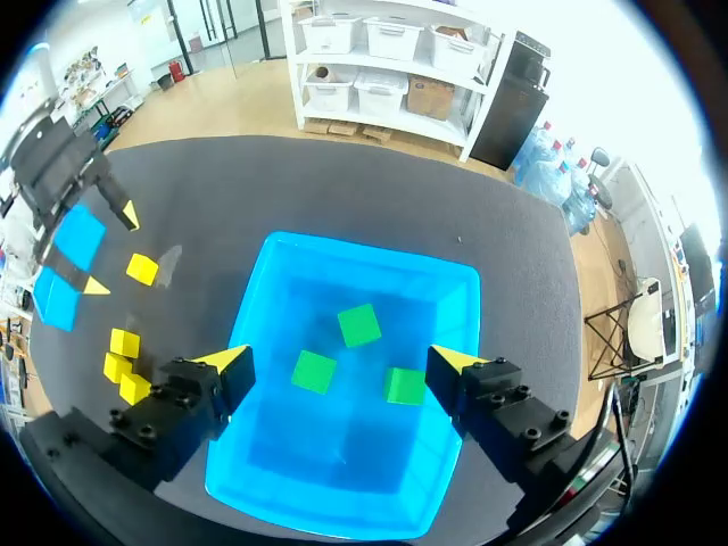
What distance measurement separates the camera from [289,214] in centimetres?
27.4

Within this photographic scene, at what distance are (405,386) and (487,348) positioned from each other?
0.361 feet

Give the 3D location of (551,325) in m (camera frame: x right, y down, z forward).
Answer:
(0.253, 0.076, 0.216)

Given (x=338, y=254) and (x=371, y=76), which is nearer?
(x=338, y=254)

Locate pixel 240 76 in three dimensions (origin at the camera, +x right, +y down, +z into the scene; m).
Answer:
(-1.244, -2.156, 1.898)

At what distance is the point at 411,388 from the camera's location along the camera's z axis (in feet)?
0.540

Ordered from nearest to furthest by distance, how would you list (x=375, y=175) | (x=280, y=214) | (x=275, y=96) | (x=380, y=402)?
1. (x=380, y=402)
2. (x=280, y=214)
3. (x=375, y=175)
4. (x=275, y=96)

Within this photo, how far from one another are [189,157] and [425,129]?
4.206 ft

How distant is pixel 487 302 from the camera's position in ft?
0.757

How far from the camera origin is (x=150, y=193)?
0.997 ft

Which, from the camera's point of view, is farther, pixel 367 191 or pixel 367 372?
pixel 367 191

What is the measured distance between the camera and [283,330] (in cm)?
21.3

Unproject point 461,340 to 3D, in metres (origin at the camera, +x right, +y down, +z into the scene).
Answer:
(0.084, 0.056, 0.160)

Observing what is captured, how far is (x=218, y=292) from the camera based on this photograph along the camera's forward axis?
0.770 ft

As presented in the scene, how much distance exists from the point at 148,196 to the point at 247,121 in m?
1.585

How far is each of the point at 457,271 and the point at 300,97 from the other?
1498 millimetres

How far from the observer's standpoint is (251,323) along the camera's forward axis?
162 mm

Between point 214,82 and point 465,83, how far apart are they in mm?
2781

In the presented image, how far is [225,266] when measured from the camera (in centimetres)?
24.8

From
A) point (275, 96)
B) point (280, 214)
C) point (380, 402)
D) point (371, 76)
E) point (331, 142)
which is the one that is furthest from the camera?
point (275, 96)

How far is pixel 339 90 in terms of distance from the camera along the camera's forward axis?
1094mm

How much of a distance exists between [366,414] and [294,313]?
0.116 m

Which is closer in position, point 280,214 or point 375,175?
point 280,214
